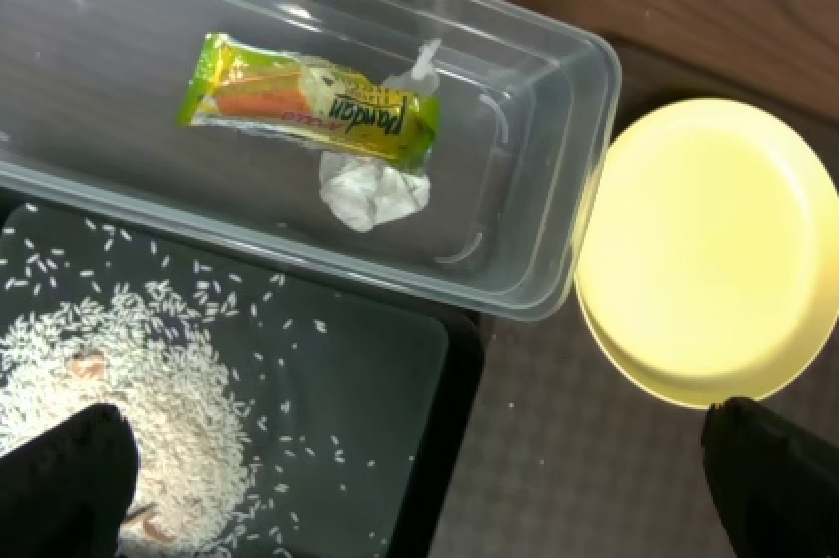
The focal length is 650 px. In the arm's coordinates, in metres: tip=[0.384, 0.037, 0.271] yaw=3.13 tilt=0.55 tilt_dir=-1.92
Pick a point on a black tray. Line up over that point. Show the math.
Black tray: pixel (390, 502)
Spot straight below the gripper: (312, 295)
Gap right in the image ≈ 0.046 m
Gap up in the image ≈ -0.118 m
Image right, in the arm's axes = (cos(yaw), sin(yaw)) = (cos(3.13), sin(3.13)) = (-1.000, 0.012)
Image up, in the arm's axes = (-sin(yaw), cos(yaw)) = (-0.012, -1.000)
Move = gap right · image right + gap up · image up = 0.046 · (-1.000, 0.012) + (-0.118) · (-0.012, -1.000) = (-0.045, 0.119) m
New position = tip + move = (0.384, 0.037) + (-0.045, 0.119) = (0.339, 0.156) m
Length of the move = √((-0.045)² + 0.119²) = 0.127 m
Lined up already (within 0.02 m)? 0.127 ≥ 0.02, so no
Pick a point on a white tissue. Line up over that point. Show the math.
White tissue: pixel (372, 193)
Spot straight below the gripper: (312, 295)
Gap right in the image ≈ 0.029 m
Gap up in the image ≈ 0.056 m
Image right, in the arm's axes = (cos(yaw), sin(yaw)) = (cos(3.13), sin(3.13)) = (-1.000, 0.012)
Image up, in the arm's axes = (-sin(yaw), cos(yaw)) = (-0.012, -1.000)
Move = gap right · image right + gap up · image up = 0.029 · (-1.000, 0.012) + 0.056 · (-0.012, -1.000) = (-0.030, -0.056) m
New position = tip + move = (0.384, 0.037) + (-0.030, -0.056) = (0.354, -0.019) m
Length of the move = √((-0.030)² + (-0.056)²) = 0.064 m
Lined up already (within 0.02 m)? 0.064 ≥ 0.02, so no
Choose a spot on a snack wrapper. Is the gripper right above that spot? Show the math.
Snack wrapper: pixel (269, 93)
Spot straight below the gripper: (312, 295)
Gap right in the image ≈ -0.025 m
Gap up in the image ≈ 0.107 m
Image right, in the arm's axes = (cos(yaw), sin(yaw)) = (cos(3.13), sin(3.13)) = (-1.000, 0.012)
Image up, in the arm's axes = (-sin(yaw), cos(yaw)) = (-0.012, -1.000)
Move = gap right · image right + gap up · image up = -0.025 · (-1.000, 0.012) + 0.107 · (-0.012, -1.000) = (0.024, -0.107) m
New position = tip + move = (0.384, 0.037) + (0.024, -0.107) = (0.408, -0.070) m
Length of the move = √(0.024² + (-0.107)²) = 0.110 m
Lined up (within 0.02 m)? 0.110 ≥ 0.02, so no
